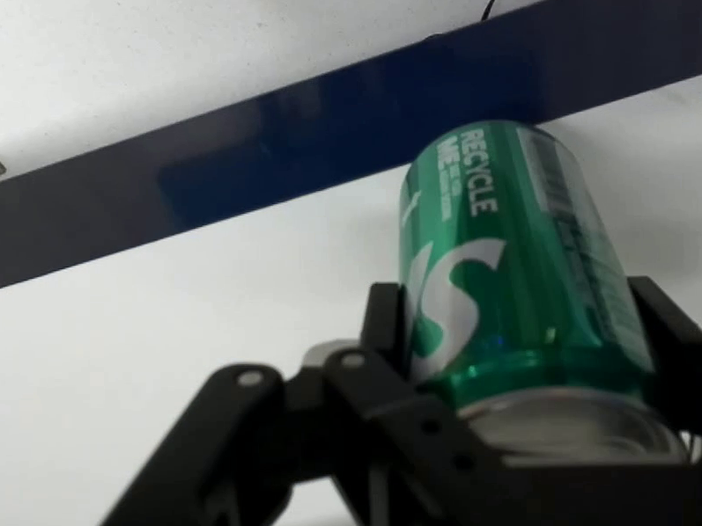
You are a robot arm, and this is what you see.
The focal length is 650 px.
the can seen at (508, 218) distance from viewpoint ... 14 centimeters
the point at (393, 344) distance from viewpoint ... 13 centimeters
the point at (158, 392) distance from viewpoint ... 27 centimeters
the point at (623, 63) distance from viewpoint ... 20 centimeters
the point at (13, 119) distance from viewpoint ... 94 centimeters
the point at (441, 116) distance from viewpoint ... 21 centimeters
